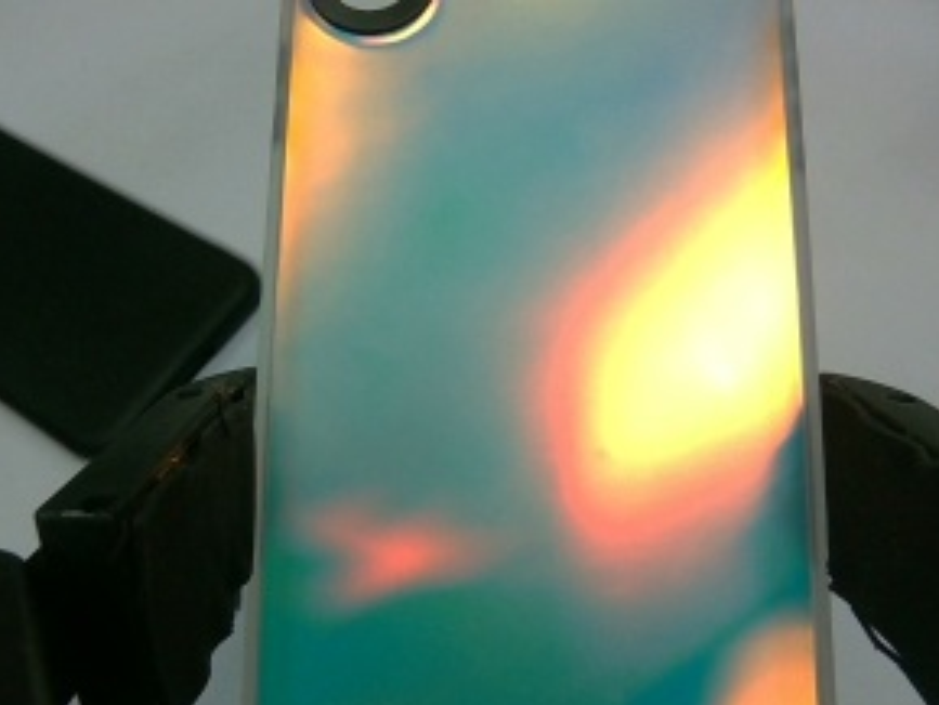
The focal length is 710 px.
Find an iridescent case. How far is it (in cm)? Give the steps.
Position in the image: (544, 375)
Edge pixels: (258, 389), (817, 389)
Apparent size = 817 - 258 = 559 px
Physical size ~ 6.5 cm
Distance from the camera = focal length * physical size / apparent size = 710 * 6.5 / 559 = 8.3 cm
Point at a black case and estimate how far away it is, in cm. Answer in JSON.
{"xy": [8, 271], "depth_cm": 22.7}
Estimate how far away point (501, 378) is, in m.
0.081
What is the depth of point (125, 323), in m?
0.217
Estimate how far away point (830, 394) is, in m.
0.083
